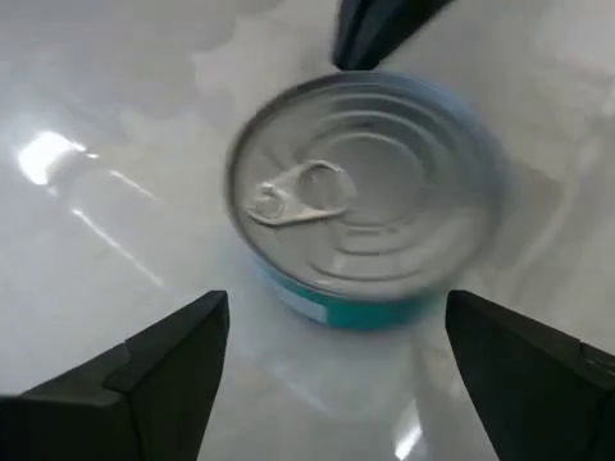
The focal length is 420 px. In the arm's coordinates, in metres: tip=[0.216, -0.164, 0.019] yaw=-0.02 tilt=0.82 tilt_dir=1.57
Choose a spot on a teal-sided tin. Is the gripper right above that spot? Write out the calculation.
Teal-sided tin: pixel (367, 167)
Where the gripper would land: (337, 315)
Gap right in the picture ~ 0.010 m
Gap up in the picture ~ 0.045 m
Picture right, in the arm's axes = (cos(yaw), sin(yaw)) = (cos(-0.02), sin(-0.02)) = (1.000, -0.020)
Picture up, in the arm's axes = (-sin(yaw), cos(yaw)) = (0.020, 1.000)
Move = gap right * picture right + gap up * picture up = 0.010 * (1.000, -0.020) + 0.045 * (0.020, 1.000) = (0.011, 0.045) m
Goal = tip + move = (0.216, -0.164) + (0.011, 0.045) = (0.227, -0.119) m
Length of the move = sqrt(0.011**2 + 0.045**2) = 0.046 m
Lined up (within 0.02 m)? 0.046 >= 0.02, so no
